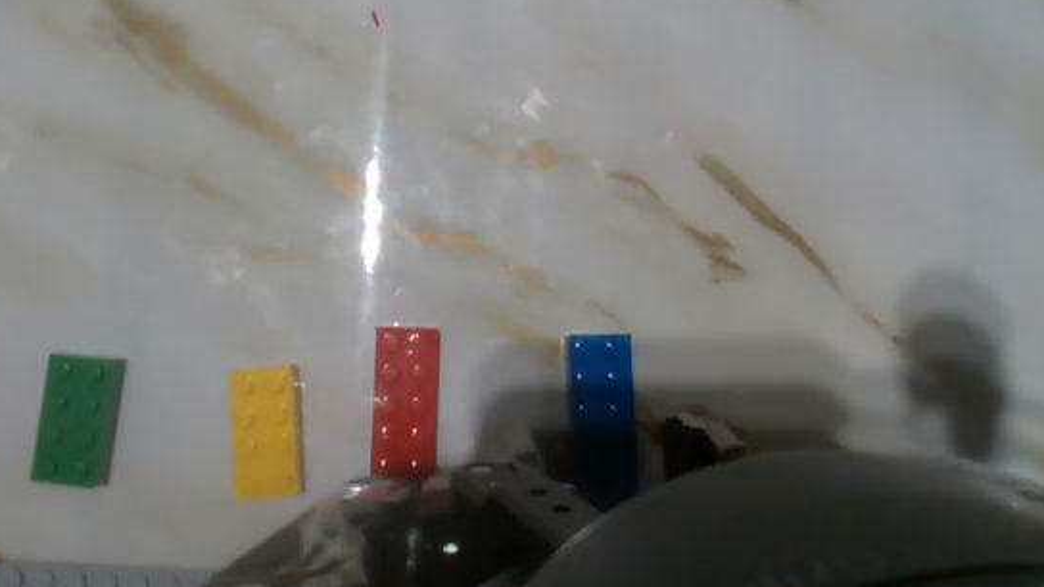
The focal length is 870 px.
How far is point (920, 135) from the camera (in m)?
0.235
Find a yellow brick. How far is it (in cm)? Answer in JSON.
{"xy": [267, 446], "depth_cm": 22.1}
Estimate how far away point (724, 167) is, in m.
0.234
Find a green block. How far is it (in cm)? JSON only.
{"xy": [79, 411], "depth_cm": 22.1}
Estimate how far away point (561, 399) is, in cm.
22.9
